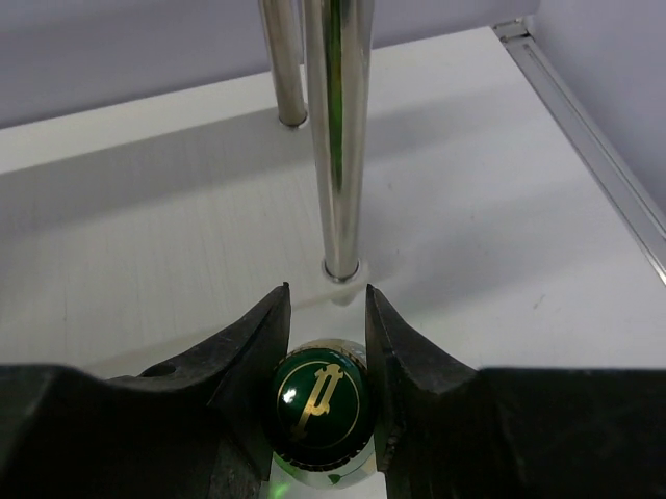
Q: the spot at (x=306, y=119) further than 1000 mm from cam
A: No.
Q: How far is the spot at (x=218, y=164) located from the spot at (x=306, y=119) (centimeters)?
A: That's roughly 9.5 cm.
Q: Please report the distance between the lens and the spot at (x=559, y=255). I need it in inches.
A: Roughly 15.6 in from the viewpoint.
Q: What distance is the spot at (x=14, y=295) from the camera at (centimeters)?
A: The depth is 31.3 cm.
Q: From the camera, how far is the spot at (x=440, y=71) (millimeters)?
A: I'd say 505 mm.
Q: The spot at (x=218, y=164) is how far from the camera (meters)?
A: Estimated at 0.365 m.
